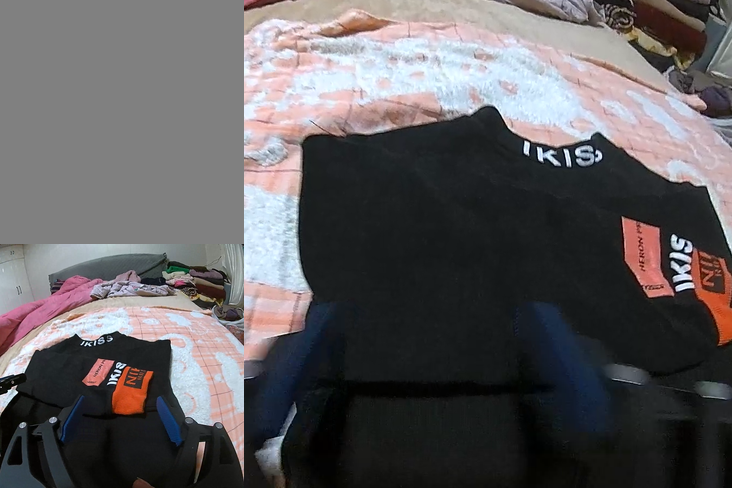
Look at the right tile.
In camera coordinates, the black sweater at (459, 246) has a depth of 18.0 centimetres.
Between pixel (267, 228) and pixel (711, 189), the one more in the foreground is pixel (267, 228).
The depth of pixel (492, 240) is 19.5 centimetres.
From the camera's viewpoint, the farther of pixel (388, 368) and pixel (334, 27) is pixel (334, 27).
distance from the black sweater at (459, 246) to pixel (334, 27) is roughly 38.0 centimetres
Pixel (347, 230) has a depth from the camera of 16.9 centimetres.
